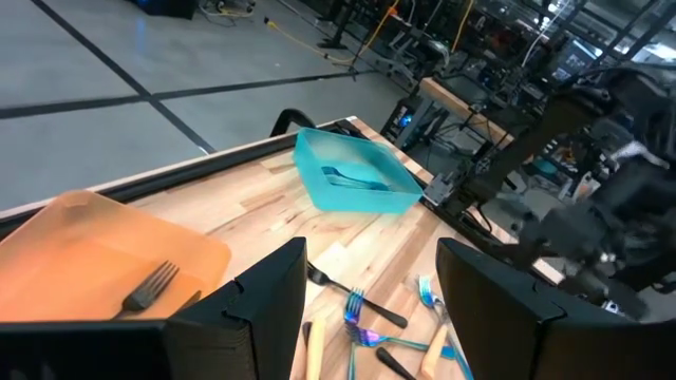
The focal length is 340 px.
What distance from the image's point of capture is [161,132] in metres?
1.831

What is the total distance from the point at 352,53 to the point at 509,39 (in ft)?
6.716

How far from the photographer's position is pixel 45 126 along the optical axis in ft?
4.960

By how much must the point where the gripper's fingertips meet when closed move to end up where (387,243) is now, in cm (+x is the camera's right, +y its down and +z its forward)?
(7.6, 7.5, 53.7)

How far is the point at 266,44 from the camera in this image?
353.7 centimetres

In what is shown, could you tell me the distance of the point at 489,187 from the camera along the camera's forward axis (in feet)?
2.525

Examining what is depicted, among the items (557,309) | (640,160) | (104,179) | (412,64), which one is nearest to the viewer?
(557,309)

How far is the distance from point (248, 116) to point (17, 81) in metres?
1.179

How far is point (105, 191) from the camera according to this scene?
1.395 ft

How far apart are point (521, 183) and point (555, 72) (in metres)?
1.015

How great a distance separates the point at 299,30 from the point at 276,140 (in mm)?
4319

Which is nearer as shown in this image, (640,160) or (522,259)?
(640,160)

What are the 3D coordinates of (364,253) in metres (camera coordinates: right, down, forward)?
(0.041, 0.105, 0.595)

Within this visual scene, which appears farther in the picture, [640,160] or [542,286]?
[640,160]

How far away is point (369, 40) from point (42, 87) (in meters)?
4.050

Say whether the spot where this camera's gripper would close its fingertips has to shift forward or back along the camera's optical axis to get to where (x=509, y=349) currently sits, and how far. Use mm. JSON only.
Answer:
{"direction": "back", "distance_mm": 43}

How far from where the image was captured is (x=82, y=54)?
2014mm

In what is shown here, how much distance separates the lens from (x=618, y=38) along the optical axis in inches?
125.46

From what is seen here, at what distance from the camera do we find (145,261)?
39.8cm

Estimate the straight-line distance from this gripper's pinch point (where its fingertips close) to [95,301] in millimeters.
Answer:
362

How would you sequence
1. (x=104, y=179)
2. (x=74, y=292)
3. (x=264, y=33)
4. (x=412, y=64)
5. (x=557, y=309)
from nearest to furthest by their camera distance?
(x=557, y=309) → (x=74, y=292) → (x=104, y=179) → (x=264, y=33) → (x=412, y=64)

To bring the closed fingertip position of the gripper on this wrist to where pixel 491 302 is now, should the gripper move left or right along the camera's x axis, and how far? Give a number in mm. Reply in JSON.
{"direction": "right", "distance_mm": 22}

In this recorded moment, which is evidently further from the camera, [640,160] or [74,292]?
[640,160]

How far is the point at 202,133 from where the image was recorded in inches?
78.48

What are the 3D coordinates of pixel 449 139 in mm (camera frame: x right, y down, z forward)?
(947, -470, 2998)

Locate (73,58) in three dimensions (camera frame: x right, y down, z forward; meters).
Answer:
(-1.548, -0.779, 1.953)

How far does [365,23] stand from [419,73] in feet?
3.449
